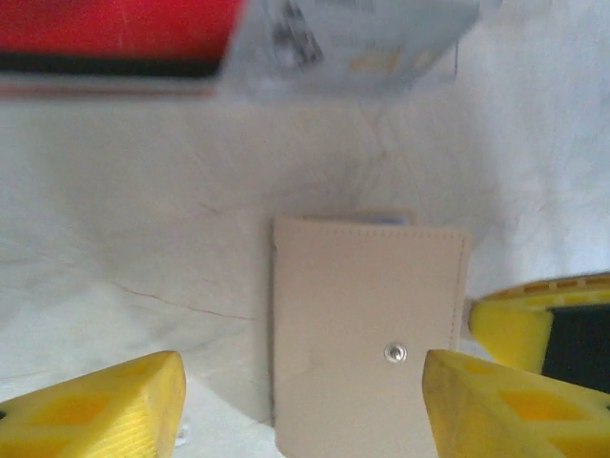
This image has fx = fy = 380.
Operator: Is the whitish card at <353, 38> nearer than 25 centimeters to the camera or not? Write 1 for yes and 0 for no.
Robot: 1
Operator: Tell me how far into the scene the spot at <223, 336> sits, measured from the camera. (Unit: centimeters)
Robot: The camera is 15.7 centimeters from the spot at <223, 336>.
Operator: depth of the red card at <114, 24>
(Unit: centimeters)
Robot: Roughly 10.1 centimeters.
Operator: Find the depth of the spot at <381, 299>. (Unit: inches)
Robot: Approximately 5.9 inches.
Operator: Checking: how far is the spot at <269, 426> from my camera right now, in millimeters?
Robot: 174 millimeters or so.
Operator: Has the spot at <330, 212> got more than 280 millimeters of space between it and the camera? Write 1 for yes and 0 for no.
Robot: 0
